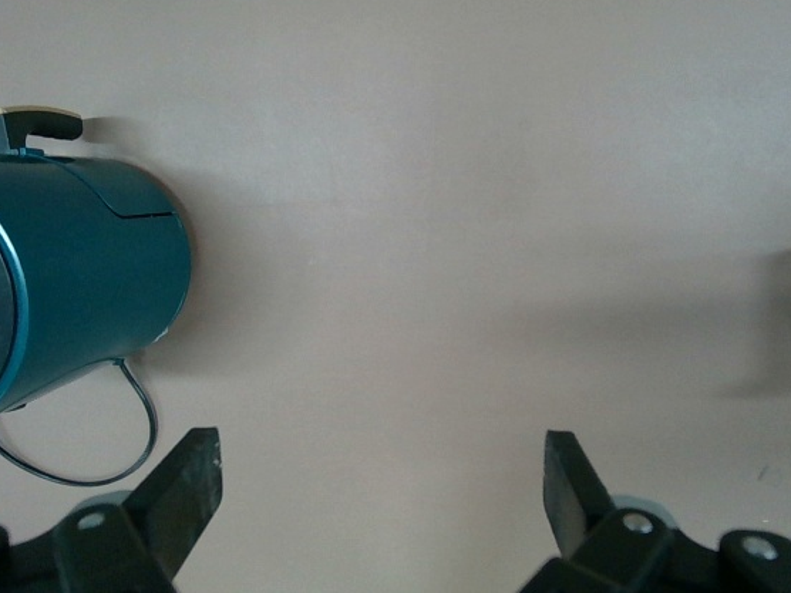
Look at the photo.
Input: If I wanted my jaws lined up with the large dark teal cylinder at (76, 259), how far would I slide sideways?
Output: left 10.5 in
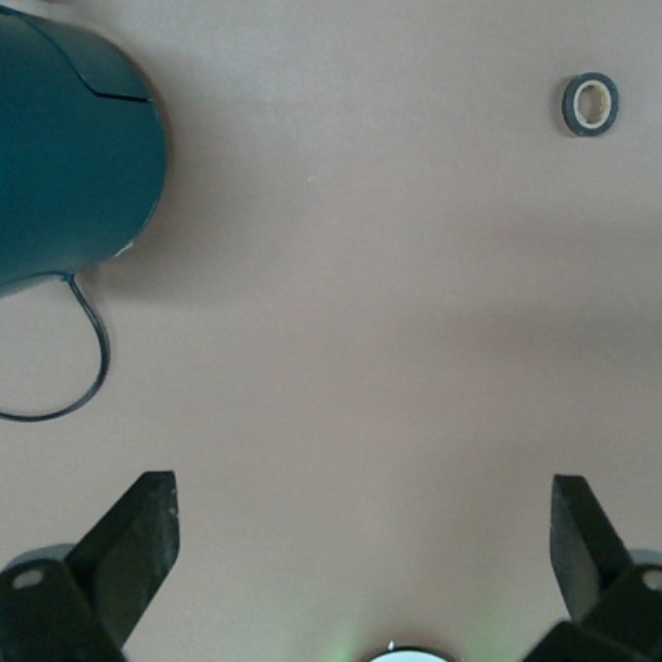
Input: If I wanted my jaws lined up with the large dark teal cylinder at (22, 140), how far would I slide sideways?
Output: left 8.8 in
